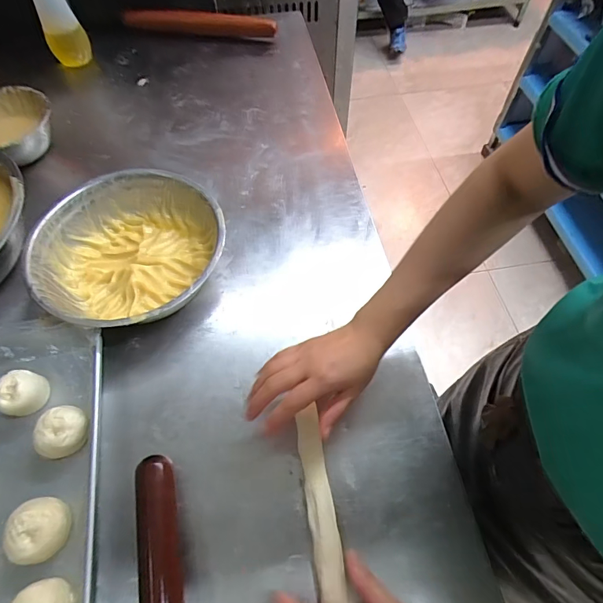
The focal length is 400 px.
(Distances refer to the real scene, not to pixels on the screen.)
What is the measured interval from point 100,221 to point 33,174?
0.238m

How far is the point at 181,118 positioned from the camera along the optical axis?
78.2 centimetres

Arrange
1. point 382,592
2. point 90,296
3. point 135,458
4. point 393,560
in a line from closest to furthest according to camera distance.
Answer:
point 382,592, point 393,560, point 135,458, point 90,296

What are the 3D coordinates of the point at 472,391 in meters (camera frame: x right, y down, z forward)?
(0.257, 0.135, 0.602)

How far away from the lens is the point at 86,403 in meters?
0.484

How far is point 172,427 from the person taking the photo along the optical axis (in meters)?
0.469

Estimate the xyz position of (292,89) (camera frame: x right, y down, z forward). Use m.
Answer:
(-0.018, -0.433, 0.819)

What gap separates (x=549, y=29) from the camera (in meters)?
1.378

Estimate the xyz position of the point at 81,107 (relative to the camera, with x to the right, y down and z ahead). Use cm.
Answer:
(-45.8, -40.3, 83.4)

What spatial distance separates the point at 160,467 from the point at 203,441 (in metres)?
0.051

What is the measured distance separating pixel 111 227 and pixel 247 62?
493mm

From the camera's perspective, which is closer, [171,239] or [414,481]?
[414,481]

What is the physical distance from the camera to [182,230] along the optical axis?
0.615 meters

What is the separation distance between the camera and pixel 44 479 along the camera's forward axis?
44.9cm

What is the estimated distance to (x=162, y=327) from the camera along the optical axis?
0.548 m

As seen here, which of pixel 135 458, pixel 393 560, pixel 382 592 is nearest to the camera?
pixel 382 592

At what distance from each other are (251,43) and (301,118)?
278mm

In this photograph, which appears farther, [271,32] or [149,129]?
[271,32]

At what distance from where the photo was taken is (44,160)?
2.438 ft

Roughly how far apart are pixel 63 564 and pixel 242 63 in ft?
2.976

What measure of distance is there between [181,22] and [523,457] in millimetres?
1109

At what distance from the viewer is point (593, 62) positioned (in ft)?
0.799

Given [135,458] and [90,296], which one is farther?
[90,296]
